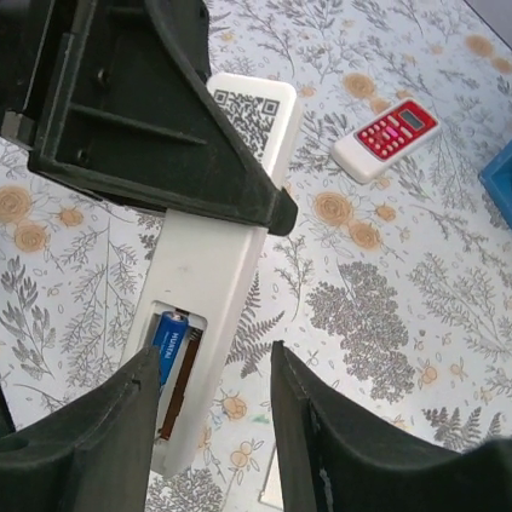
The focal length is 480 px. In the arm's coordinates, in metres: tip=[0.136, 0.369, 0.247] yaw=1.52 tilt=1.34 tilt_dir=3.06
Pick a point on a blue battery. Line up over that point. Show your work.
Blue battery: pixel (174, 326)
Going straight down, the gripper lands at: (208, 377)
Offset right in the picture ~ -0.012 m
Offset up in the picture ~ 0.018 m
Picture right, in the arm's axes = (cos(yaw), sin(yaw)) = (cos(1.52), sin(1.52)) = (0.051, 0.999)
Picture up, in the arm's axes = (-sin(yaw), cos(yaw)) = (-0.999, 0.051)
Move = offset right * picture right + offset up * picture up = -0.012 * (0.051, 0.999) + 0.018 * (-0.999, 0.051) = (-0.019, -0.011) m
Goal = tip + move = (0.136, 0.369) + (-0.019, -0.011) = (0.117, 0.358) m
Length of the move = sqrt((-0.019)**2 + (-0.011)**2) = 0.022 m
Lined up before the move (within 0.02 m)? 0.022 >= 0.02, so no
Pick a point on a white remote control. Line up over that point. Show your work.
White remote control: pixel (390, 138)
Going straight down, the gripper lands at: (208, 377)
Offset right in the picture ~ 0.205 m
Offset up in the picture ~ 0.320 m
Picture right, in the arm's axes = (cos(yaw), sin(yaw)) = (cos(1.52), sin(1.52)) = (0.051, 0.999)
Picture up, in the arm's axes = (-sin(yaw), cos(yaw)) = (-0.999, 0.051)
Move = offset right * picture right + offset up * picture up = 0.205 * (0.051, 0.999) + 0.320 * (-0.999, 0.051) = (-0.309, 0.221) m
Goal = tip + move = (0.136, 0.369) + (-0.309, 0.221) = (-0.173, 0.590) m
Length of the move = sqrt((-0.309)**2 + 0.221**2) = 0.380 m
Lined up before the move (within 0.02 m)? 0.380 >= 0.02, so no
